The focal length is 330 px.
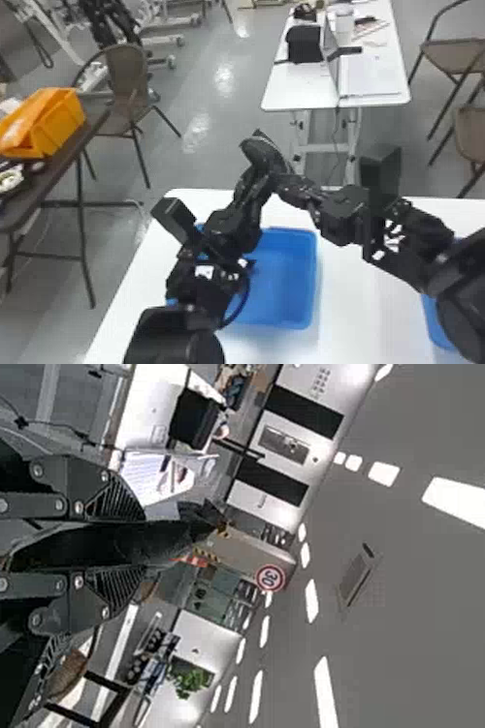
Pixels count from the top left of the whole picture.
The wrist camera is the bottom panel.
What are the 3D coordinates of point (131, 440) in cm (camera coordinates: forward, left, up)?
(104.8, 35.5, 33.7)

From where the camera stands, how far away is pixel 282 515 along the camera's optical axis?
963.5 cm

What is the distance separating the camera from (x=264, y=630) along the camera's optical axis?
26.659 feet

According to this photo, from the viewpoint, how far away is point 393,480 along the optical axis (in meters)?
4.252

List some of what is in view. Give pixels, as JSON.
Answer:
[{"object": "package", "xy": [96, 547]}]

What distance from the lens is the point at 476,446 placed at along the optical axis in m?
2.788

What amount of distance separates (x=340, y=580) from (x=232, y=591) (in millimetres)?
6954

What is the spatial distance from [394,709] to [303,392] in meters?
8.245

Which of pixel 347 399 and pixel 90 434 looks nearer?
pixel 90 434

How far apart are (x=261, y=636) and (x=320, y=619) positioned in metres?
3.788

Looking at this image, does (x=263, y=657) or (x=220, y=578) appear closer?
(x=263, y=657)

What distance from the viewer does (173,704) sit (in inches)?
366.23

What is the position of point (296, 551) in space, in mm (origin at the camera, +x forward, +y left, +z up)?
(8609, -1416, -139)

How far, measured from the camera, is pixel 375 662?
114.93 inches

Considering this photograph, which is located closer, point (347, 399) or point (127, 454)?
point (127, 454)

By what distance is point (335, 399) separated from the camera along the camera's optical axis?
864.5 cm

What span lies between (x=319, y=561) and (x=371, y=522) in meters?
1.802

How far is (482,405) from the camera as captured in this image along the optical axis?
295.1 cm
